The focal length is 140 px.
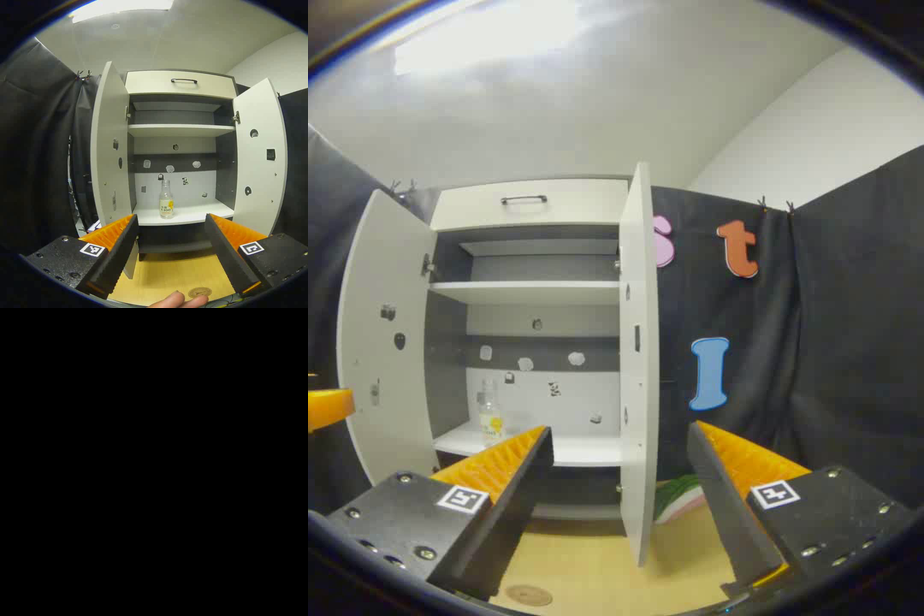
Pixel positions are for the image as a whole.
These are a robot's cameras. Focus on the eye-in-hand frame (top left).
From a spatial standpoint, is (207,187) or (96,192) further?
(207,187)

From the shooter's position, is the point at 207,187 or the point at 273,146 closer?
the point at 273,146

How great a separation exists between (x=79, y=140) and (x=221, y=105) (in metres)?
0.91

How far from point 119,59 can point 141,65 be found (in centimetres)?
38.8

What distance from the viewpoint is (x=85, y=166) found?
838 mm

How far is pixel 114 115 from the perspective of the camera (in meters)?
0.37

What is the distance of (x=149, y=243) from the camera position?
0.54 meters

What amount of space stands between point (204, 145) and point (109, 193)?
0.61 metres

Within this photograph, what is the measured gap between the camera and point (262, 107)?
31.9 cm

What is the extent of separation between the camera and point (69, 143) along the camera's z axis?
78.8 cm

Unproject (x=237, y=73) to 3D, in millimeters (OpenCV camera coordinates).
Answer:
(1375, -1600, 1637)

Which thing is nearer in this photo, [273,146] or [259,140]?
[273,146]

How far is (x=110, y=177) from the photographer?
0.34 meters

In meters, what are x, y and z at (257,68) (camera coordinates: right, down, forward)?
(1.587, -1.613, 1.286)

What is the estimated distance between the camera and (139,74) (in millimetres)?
524

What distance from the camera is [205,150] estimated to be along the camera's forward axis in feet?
2.45

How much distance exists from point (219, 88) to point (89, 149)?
860mm
